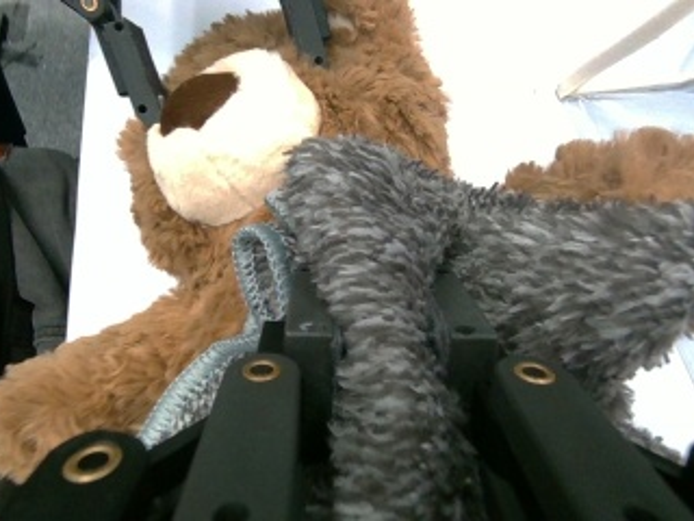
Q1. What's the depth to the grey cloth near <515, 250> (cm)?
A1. 10.3 cm

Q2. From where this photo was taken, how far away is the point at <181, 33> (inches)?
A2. 11.9 in

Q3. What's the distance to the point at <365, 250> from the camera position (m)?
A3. 0.087 m

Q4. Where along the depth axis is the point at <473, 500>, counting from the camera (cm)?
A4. 7.3 cm

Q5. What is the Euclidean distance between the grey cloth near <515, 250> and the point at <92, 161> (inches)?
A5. 9.4 in

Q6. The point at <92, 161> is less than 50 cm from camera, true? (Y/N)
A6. Y

